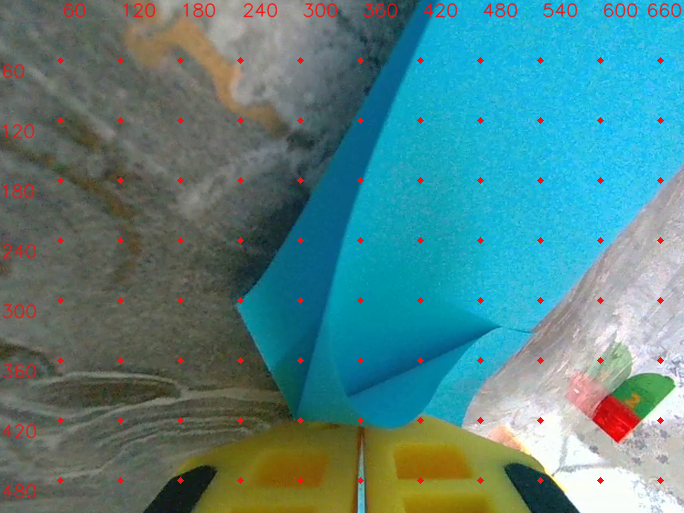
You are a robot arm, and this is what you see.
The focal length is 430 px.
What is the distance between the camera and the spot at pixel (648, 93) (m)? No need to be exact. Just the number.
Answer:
0.08
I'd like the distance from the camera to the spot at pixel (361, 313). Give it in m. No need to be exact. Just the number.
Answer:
0.06
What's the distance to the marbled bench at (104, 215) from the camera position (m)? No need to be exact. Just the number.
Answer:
0.04
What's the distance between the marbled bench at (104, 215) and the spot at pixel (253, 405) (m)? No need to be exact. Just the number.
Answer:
0.04
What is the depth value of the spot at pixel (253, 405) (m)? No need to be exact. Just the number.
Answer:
0.07
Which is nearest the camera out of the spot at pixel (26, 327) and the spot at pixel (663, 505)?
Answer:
spot at pixel (26, 327)
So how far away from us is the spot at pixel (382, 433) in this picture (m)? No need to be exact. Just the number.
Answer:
0.07
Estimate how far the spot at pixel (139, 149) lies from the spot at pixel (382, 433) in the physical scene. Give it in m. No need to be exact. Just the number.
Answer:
0.06
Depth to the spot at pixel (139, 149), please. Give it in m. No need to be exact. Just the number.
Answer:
0.04
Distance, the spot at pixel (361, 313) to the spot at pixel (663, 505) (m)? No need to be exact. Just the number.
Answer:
0.74
